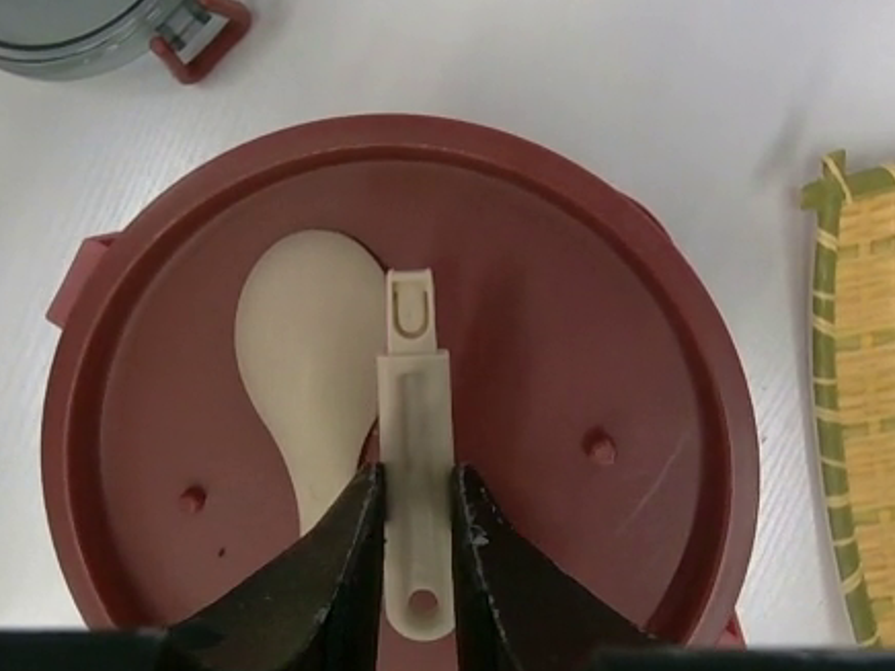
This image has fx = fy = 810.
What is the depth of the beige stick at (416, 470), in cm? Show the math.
Actual size ≈ 6.9 cm
Endpoints: (410, 272), (422, 641)
Size in pixels = √((422 - 410)² + (641 - 272)²) = 369 px
Depth = focal length · actual size / size in pixels = 810 · 6.9 / 369 = 15.1 cm
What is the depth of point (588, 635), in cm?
7.7
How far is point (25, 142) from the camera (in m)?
0.33
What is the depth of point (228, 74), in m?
0.32
